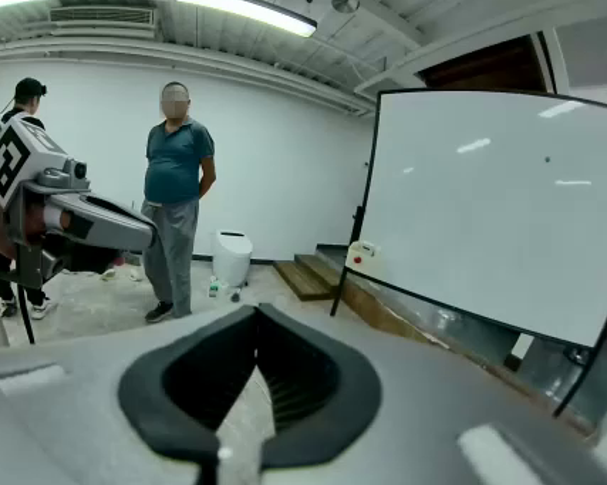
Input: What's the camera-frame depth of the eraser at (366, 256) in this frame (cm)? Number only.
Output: 106
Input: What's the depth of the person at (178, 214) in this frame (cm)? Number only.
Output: 119
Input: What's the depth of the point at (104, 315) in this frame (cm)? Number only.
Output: 129
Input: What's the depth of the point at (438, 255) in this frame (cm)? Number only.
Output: 86
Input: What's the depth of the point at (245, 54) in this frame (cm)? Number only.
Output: 196
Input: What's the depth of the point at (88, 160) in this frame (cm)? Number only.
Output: 171
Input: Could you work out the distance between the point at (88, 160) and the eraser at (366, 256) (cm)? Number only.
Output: 320
